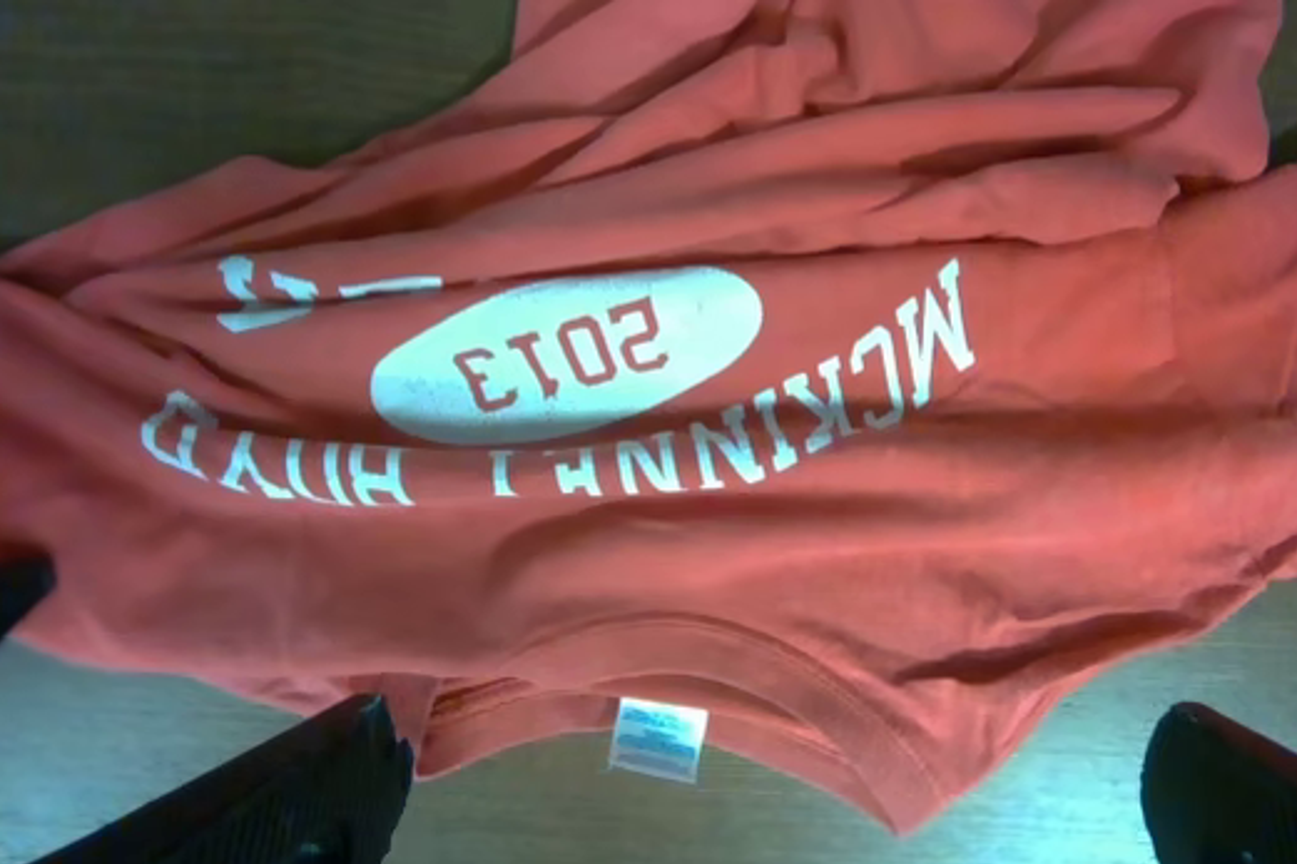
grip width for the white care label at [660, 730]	1.4 inches.
